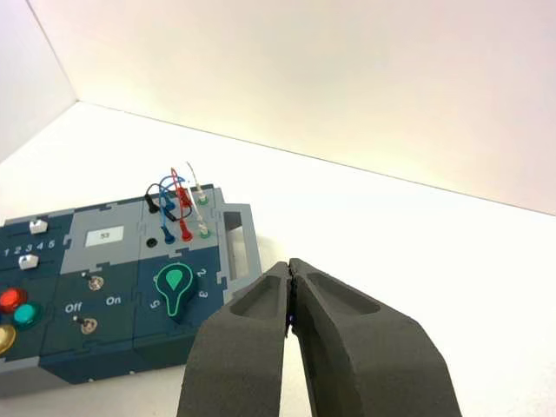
Which is farther from the spot the photo was taken from, pixel (108, 380) or pixel (143, 169)?
pixel (143, 169)
Straight-line distance, the green knob at (175, 287) to pixel (143, 169)?
0.336 m
how far apart pixel (108, 380) and pixel (512, 274)
0.529 m
Is the green knob at (175, 287) or is pixel (512, 274) the farther one from the camera?
pixel (512, 274)
please estimate depth for pixel (179, 243)
0.458 m
Which is closer to where the photo was taken from, pixel (23, 167) or pixel (464, 100)?
pixel (464, 100)
